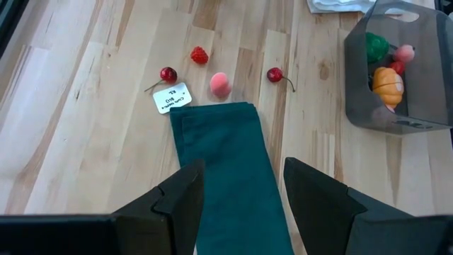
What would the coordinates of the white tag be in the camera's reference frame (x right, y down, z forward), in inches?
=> (-3.1, -1.9, 13.2)
